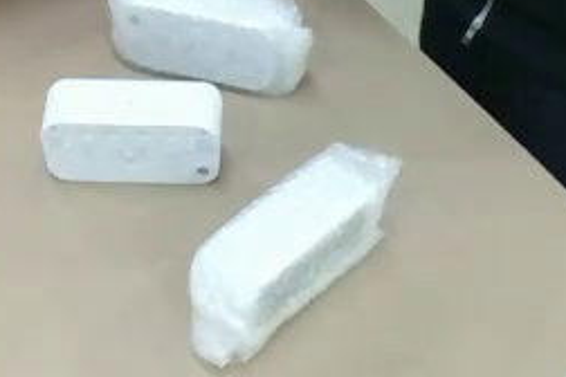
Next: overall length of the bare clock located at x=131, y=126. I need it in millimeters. 135
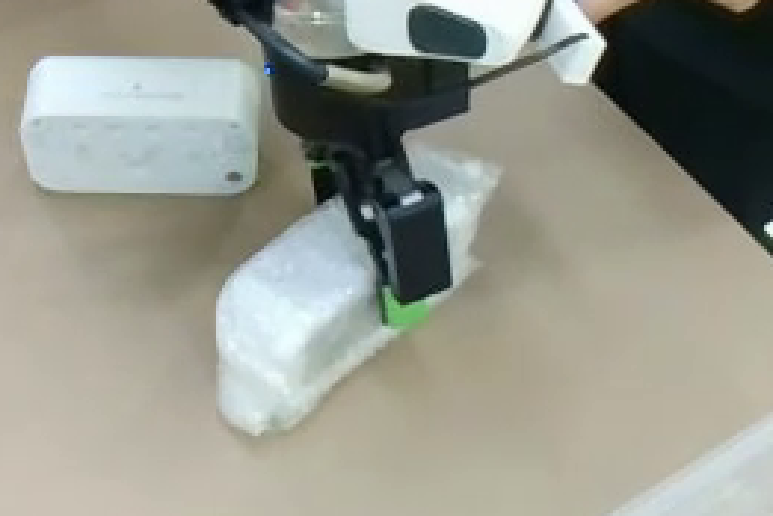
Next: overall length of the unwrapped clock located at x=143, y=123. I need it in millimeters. 136
